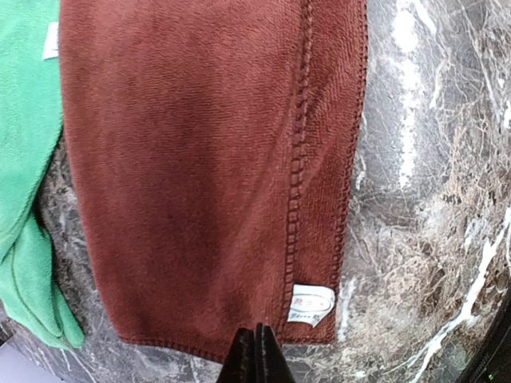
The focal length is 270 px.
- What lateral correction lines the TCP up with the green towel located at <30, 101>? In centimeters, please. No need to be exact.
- 15 cm left
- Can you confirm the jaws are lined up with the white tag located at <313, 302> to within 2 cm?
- no
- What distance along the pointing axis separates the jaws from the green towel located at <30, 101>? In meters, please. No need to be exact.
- 0.08 m
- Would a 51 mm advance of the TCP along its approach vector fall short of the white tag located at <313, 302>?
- no
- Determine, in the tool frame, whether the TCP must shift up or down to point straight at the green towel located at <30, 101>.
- up
